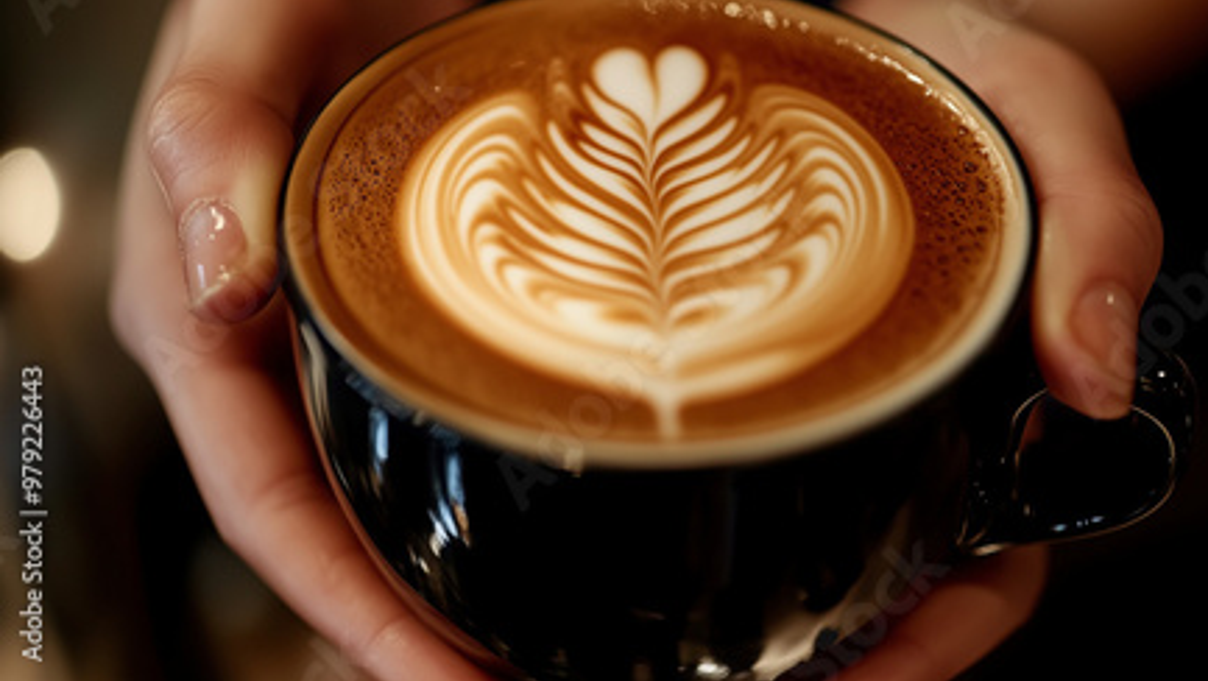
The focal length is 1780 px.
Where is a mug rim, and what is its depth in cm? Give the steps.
Pixel: (679, 450)
Edges: (283, 283), (1036, 249)
Span in pixels = √((1036 − 283)² + (283 − 249)²) = 754 px
True span ≈ 9.3 cm
Depth = focal length × true span ÷ span in pixels = 1780 × 9.3 ÷ 754 = 22.0 cm
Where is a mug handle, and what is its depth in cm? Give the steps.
Pixel: (1083, 464)
Edges: (961, 534), (1195, 406)
Span in pixels = √((1195 − 961)² + (534 − 406)²) = 267 px
True span ≈ 4.0 cm
Depth = focal length × true span ÷ span in pixels = 1780 × 4.0 ÷ 267 = 26.7 cm
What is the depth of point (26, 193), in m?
0.379
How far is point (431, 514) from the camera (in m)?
0.223
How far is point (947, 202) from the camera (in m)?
0.253
